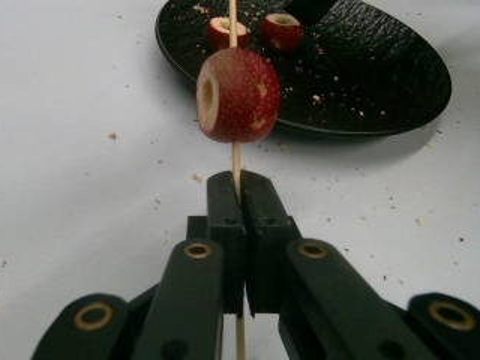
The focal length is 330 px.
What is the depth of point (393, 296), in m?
0.14
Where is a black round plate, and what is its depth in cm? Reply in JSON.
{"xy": [365, 75], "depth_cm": 23.6}
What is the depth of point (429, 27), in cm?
32.6
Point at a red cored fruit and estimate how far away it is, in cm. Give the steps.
Position in the image: (236, 86)
Opposite edges: (238, 48), (238, 141)
Span in the image = 141 − 48 = 93 px
Real span ≈ 2.4 cm
Distance = focal length × real span / span in the image = 330 × 2.4 / 93 = 8.5 cm
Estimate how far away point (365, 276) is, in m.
0.14
